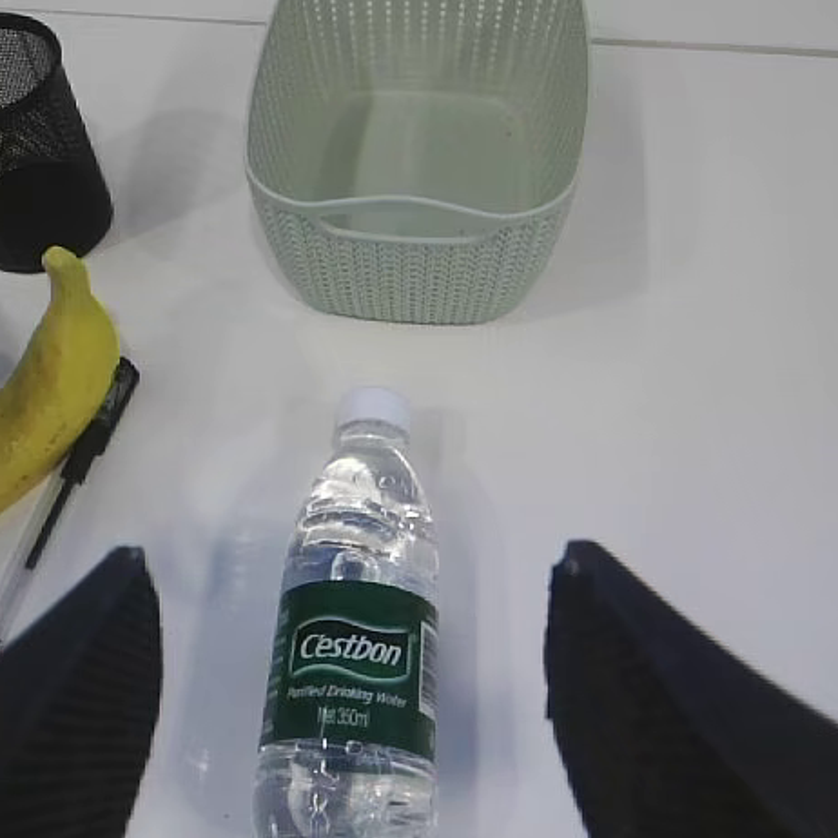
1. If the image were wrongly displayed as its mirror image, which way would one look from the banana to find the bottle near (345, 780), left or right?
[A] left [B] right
[A]
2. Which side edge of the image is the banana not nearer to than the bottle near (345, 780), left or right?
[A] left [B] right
[B]
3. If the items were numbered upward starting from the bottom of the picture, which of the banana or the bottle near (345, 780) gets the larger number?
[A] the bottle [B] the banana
[B]
